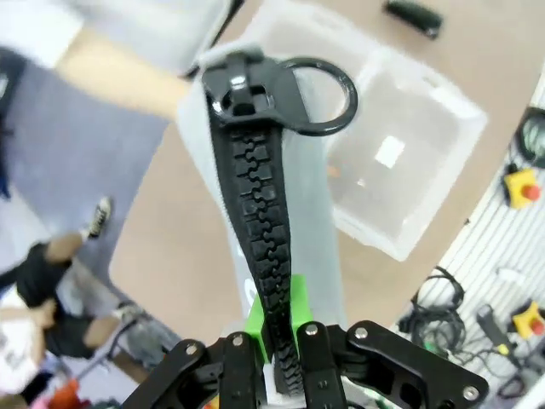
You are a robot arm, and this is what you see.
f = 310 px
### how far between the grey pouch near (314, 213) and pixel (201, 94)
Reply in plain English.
Around 0.086 meters.

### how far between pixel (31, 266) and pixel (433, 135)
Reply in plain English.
Around 1.714 meters.

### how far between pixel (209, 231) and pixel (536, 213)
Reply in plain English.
Around 0.788 meters.

